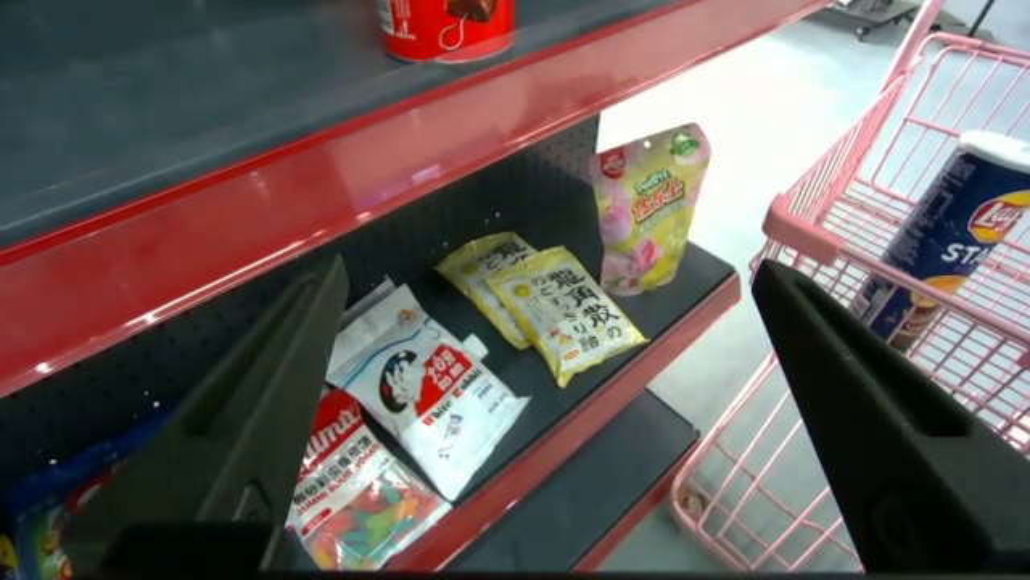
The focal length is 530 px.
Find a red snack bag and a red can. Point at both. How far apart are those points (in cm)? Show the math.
Red snack bag: at (366, 508), depth ≈ 49.3 cm
Red can: at (453, 31), depth ≈ 23.5 cm
Difference across the image ≈ 33.2 cm
Depth difference = 49.3 − 23.5 = 25.8 cm
Total distance = √(difference across the image² + depth difference²) = √(33.2² + 25.8²) = 42.0 cm
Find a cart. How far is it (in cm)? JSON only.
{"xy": [752, 497], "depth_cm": 99.2}
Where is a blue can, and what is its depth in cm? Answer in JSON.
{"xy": [974, 202], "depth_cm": 42.6}
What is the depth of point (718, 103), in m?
2.21
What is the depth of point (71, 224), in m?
0.17
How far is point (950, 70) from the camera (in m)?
2.51
